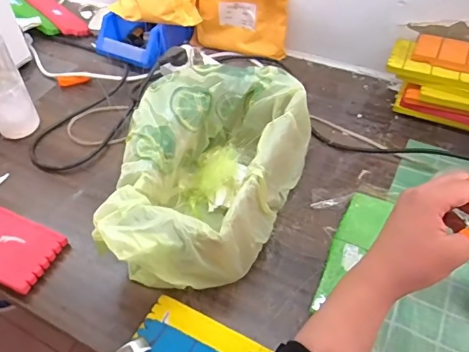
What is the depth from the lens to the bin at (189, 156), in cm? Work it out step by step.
Edge pixels: (244, 64), (157, 289)
Actual span across the view ≈ 29.9 cm
Span in pixels = √((244 - 157)² + (289 - 64)²) = 241 px
Focal length ≈ 440 px
Depth = focal length × actual span / span in pixels = 440 × 29.9 / 241 = 54.6 cm
